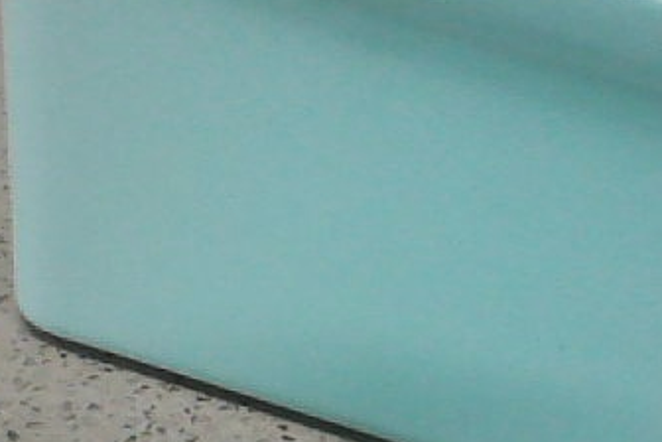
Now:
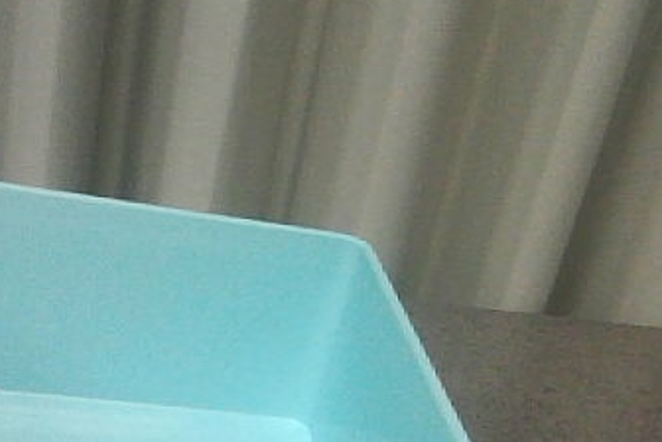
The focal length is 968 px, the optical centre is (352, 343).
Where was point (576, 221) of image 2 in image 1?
out of view
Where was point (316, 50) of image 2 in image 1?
out of view
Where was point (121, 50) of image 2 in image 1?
out of view
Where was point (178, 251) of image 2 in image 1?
out of view
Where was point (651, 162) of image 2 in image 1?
out of view
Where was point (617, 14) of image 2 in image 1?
out of view
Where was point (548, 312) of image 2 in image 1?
out of view
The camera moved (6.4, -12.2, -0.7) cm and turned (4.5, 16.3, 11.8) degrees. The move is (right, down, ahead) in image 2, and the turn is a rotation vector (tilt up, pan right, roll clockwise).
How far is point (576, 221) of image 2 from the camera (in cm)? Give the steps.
In image 1: out of view, so can't triangulate
Depth by eye ≈ 71.4 cm
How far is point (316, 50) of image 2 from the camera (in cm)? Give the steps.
In image 1: out of view, so can't triangulate
Depth by eye ≈ 62.9 cm
